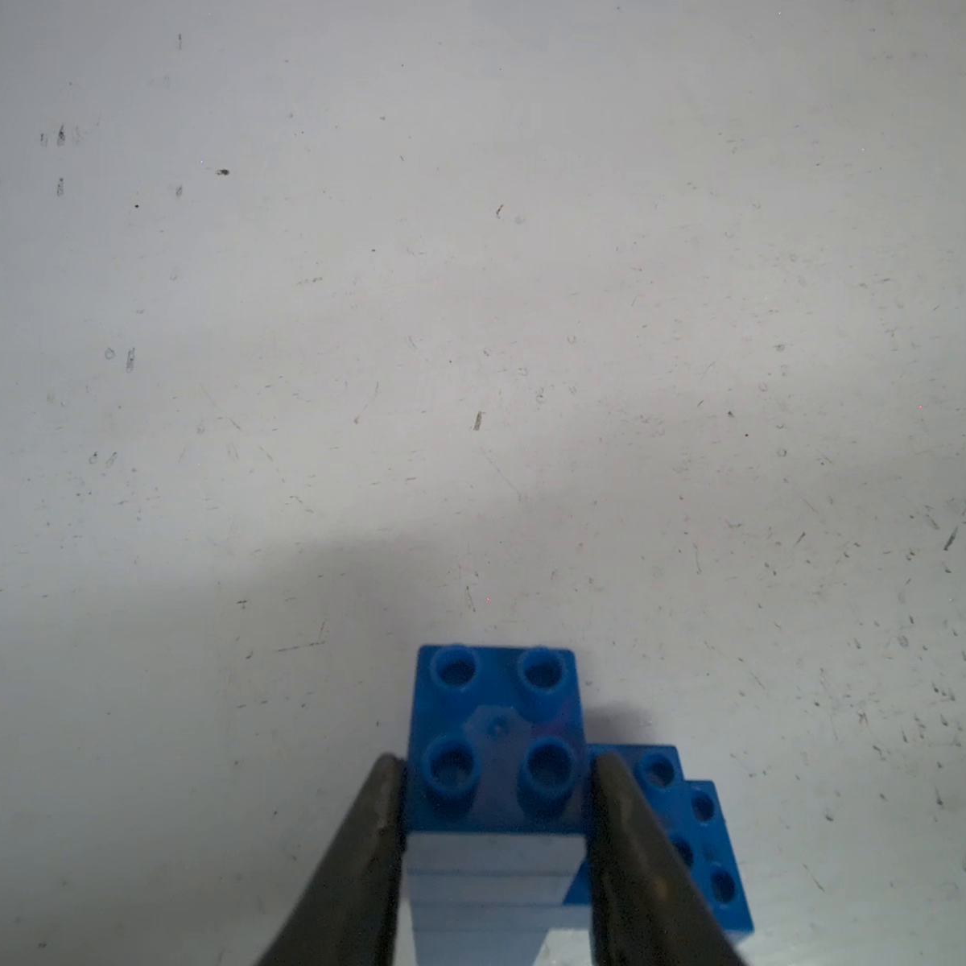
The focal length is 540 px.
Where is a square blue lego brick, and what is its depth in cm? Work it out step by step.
Pixel: (494, 749)
Edge pixels: (408, 748), (585, 748)
Apparent size = 585 - 408 = 177 px
Actual size ≈ 3.0 cm
Distance = focal length × actual size / apparent size = 540 × 3.0 / 177 = 9.2 cm
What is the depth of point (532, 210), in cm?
27.1
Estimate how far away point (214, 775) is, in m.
0.18
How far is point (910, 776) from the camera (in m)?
0.18
